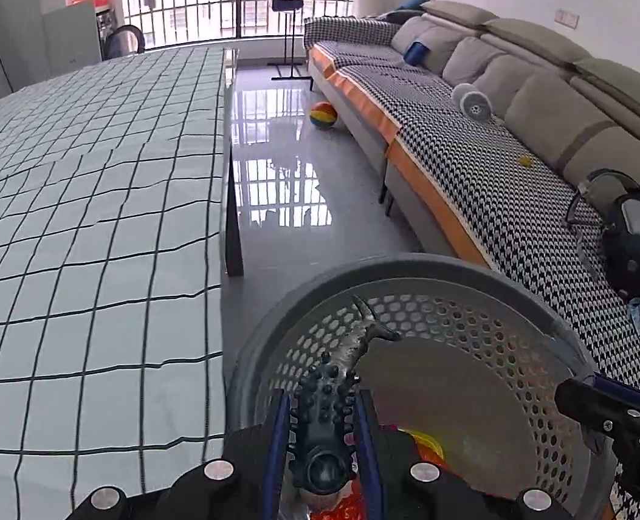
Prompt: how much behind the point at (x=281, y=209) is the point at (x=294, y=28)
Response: 1.63 m

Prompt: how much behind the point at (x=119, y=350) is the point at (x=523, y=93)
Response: 1.07 m

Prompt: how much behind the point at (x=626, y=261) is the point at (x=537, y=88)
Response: 0.55 m

